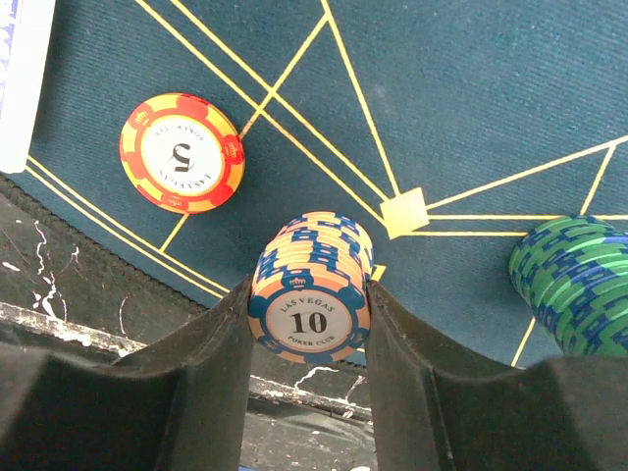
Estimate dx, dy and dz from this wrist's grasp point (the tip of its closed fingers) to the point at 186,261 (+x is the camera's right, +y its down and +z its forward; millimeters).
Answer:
(-52, -10, 12)

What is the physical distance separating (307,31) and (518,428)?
112 mm

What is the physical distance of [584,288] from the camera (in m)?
0.12

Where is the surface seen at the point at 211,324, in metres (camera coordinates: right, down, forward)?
(-0.026, 0.022, 0.099)

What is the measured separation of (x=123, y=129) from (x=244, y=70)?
0.04 meters

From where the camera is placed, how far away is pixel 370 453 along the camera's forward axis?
245 millimetres

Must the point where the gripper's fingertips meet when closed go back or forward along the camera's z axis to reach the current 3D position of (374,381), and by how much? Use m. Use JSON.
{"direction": "back", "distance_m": 0.025}

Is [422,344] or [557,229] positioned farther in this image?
[557,229]

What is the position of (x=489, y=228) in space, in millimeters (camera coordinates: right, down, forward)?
(66, -4, 144)

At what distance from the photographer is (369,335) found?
13.2 cm

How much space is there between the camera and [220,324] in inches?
3.89

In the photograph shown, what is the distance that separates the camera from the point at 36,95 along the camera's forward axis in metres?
0.11

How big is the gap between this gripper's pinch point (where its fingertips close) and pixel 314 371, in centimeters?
7.1

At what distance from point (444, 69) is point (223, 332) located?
0.10 m

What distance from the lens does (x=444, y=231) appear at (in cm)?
14.6

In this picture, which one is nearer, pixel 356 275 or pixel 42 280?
pixel 356 275

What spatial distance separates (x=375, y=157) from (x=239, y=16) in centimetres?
6.0

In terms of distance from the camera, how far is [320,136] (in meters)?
0.13

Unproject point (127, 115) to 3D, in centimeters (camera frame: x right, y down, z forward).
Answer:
(-6.4, -4.2, 13.0)

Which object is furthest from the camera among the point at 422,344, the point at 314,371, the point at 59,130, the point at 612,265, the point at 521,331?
the point at 314,371

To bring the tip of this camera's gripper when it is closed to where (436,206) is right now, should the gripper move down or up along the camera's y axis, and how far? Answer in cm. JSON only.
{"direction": "up", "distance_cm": 3.2}

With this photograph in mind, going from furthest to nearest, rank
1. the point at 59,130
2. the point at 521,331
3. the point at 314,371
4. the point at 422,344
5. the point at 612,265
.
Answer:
1. the point at 314,371
2. the point at 521,331
3. the point at 59,130
4. the point at 612,265
5. the point at 422,344

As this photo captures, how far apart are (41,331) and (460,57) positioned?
0.24 metres

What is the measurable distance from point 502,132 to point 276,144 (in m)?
0.07

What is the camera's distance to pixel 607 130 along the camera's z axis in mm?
123

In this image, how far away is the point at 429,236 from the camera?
14.8 cm
